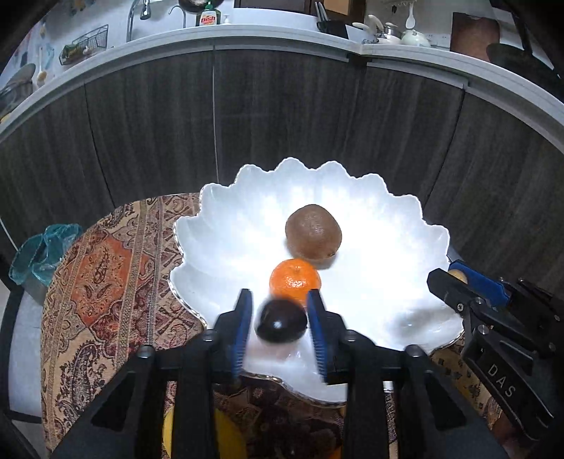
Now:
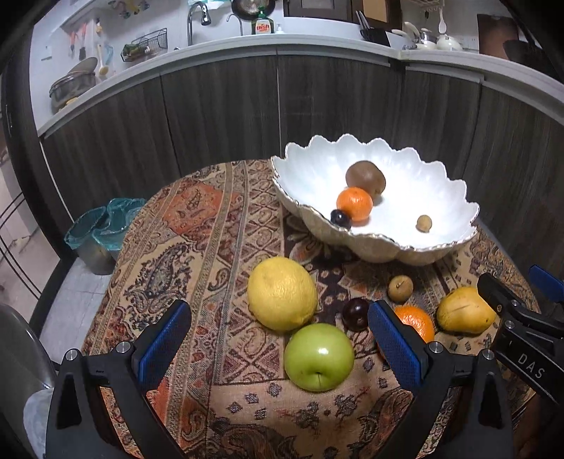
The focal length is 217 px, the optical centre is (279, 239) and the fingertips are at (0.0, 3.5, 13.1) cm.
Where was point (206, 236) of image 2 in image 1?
[114, 332]
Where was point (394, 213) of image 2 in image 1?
[354, 277]
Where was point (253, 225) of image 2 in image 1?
[164, 316]
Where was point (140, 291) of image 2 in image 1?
[68, 403]
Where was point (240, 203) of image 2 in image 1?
[150, 275]
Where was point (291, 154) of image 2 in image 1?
[208, 202]
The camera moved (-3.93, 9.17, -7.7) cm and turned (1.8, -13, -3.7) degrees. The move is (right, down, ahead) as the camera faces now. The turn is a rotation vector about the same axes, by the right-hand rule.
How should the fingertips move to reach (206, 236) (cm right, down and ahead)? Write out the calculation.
Same point in image 1: (114, 332)
Lens distortion: too large to triangulate
Depth by eye ~ 25.9 cm
Right of the camera ~ -9.0 cm
Down from the camera ~ -0.5 cm
Offset = (right, down, depth) - fingertips = (-9.0, -0.5, 25.9) - (0.0, 3.5, 13.1) = (-9.0, -4.0, 12.8) cm
Between the fingers? no
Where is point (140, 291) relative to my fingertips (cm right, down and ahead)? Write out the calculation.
Same point in image 1: (68, 403)
Lens distortion: too large to triangulate
Depth by eye ~ 19.5 cm
Right of the camera ~ -15.0 cm
Down from the camera ~ 5.6 cm
Offset = (right, down, depth) - fingertips = (-15.0, 5.6, 19.5) - (0.0, 3.5, 13.1) = (-15.0, 2.1, 6.4) cm
Between the fingers? no
